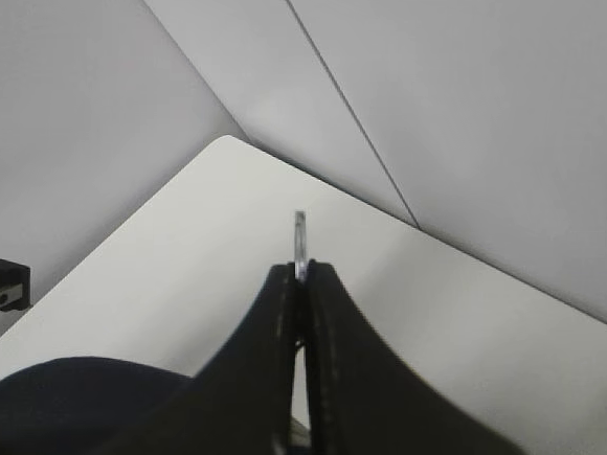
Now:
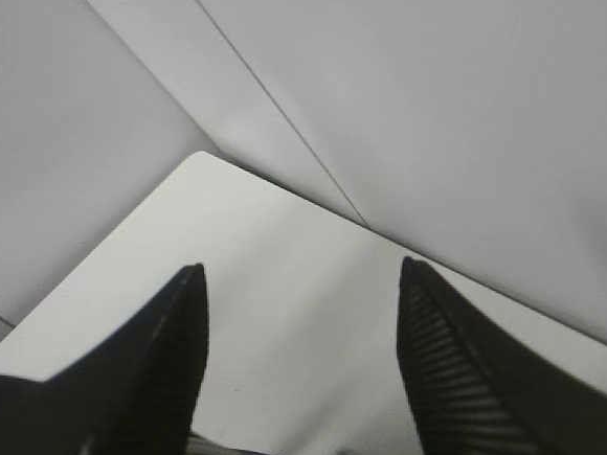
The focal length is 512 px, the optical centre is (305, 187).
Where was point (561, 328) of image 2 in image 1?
out of view
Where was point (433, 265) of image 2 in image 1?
[487, 268]
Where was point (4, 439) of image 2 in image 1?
on the gripper
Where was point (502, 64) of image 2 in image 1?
out of view
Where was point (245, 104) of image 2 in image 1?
[299, 94]
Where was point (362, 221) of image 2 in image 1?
[410, 218]
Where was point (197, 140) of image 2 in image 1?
[222, 123]
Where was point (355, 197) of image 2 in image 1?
[410, 196]
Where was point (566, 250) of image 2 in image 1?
out of view
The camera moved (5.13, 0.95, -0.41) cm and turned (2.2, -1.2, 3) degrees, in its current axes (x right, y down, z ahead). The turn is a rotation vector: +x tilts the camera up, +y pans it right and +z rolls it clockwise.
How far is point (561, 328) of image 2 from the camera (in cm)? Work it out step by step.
Match in image 1: out of view, so can't triangulate
Depth by eye ≈ 27.4 cm
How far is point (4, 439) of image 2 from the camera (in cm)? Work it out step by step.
Match in image 1: it moves with the camera, so can't triangulate
Depth by eye ≈ 5.8 cm
